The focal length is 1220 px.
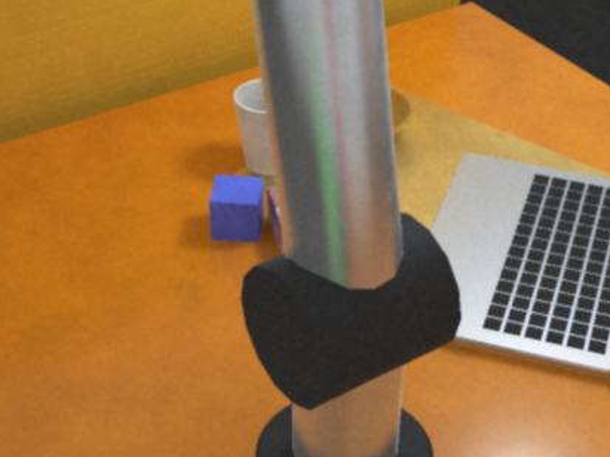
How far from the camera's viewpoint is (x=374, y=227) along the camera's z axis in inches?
31.09

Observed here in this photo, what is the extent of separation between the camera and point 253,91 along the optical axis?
4.280 ft

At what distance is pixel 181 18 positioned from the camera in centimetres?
144.8

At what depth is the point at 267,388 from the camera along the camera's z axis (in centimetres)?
104.6

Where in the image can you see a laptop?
[560,261]

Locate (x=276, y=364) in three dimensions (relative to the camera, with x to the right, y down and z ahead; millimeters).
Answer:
(-20, 95, 851)

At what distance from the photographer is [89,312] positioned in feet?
3.69

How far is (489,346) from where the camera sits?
1074 millimetres

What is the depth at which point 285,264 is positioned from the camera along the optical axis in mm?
810

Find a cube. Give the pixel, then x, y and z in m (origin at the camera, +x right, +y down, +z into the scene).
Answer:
(236, 208), at (-0.066, -0.019, 1.189)

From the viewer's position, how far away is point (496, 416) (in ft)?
3.34

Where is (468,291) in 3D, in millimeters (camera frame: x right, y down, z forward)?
(152, 59, 1132)
